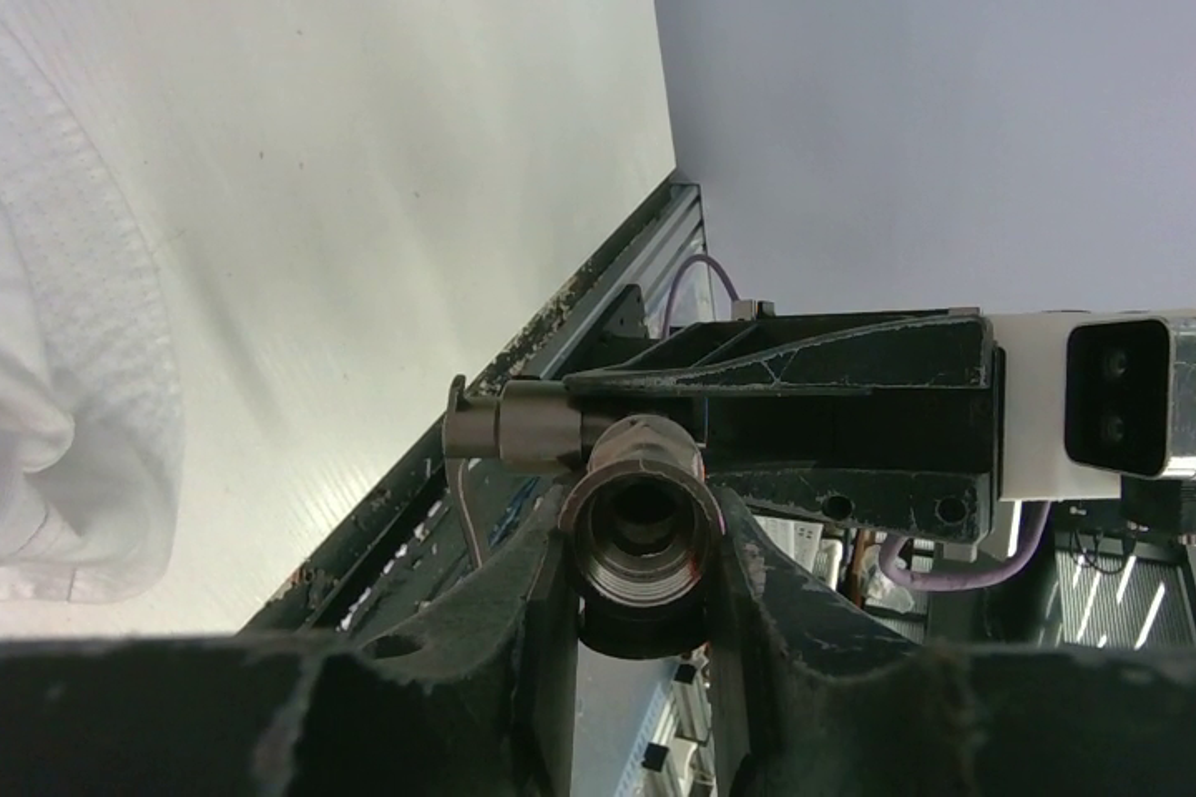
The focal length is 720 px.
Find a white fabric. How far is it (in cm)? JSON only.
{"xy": [14, 356], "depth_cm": 18.5}
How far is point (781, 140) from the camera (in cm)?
74.0
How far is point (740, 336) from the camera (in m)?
0.246
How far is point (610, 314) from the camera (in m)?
0.618
